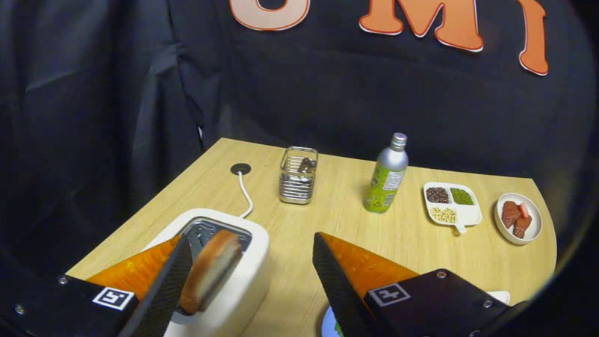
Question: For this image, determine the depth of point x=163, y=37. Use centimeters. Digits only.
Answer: 64.4

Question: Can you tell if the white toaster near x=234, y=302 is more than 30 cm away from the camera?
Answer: Nope

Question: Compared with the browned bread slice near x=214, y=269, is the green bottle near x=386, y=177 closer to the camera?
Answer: Nope

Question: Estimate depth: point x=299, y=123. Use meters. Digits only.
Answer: 0.819

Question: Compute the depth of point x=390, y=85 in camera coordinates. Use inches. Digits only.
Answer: 24.7

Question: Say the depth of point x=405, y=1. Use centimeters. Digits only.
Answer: 45.1

